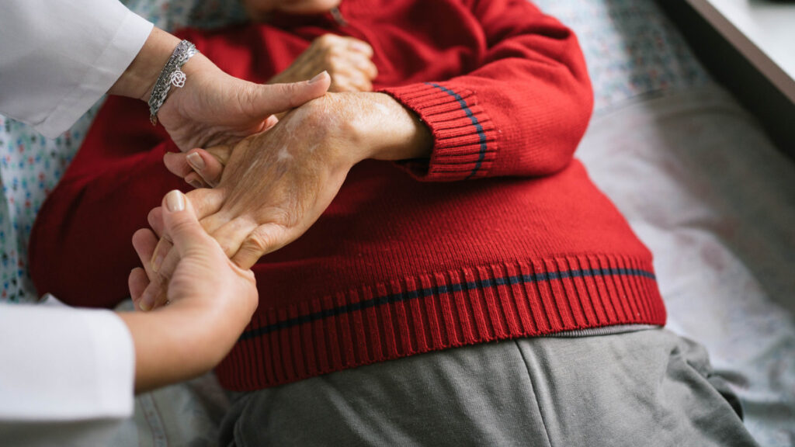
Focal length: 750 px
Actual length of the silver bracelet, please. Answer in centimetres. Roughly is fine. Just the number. 7
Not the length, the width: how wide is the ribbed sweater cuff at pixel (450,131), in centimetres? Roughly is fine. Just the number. 8
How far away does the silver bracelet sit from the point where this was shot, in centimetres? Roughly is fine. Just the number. 59
